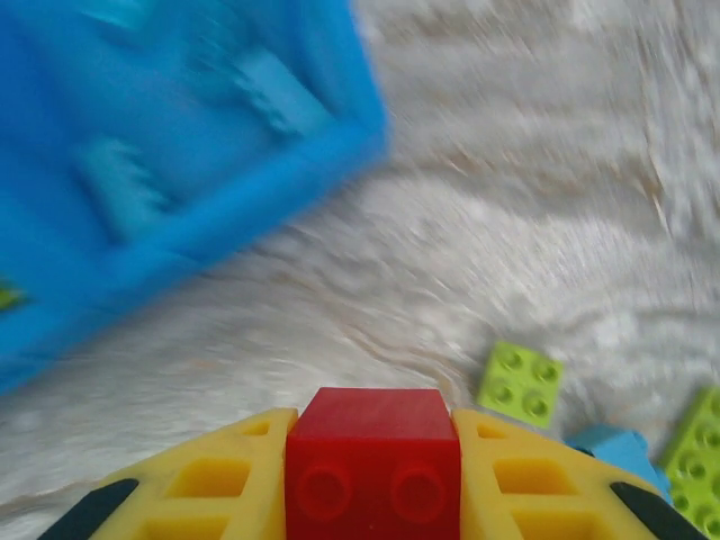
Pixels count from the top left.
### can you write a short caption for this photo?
a yellow gripper holds a red toy brick above a wrinkled grey surface, with a blue bin and more bricks nearby.

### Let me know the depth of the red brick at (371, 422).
0.080 metres

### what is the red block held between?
the yellow gripper fingers

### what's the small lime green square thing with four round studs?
a toy building brick

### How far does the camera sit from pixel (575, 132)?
0.253 metres

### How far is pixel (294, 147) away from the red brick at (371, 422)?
0.144 metres

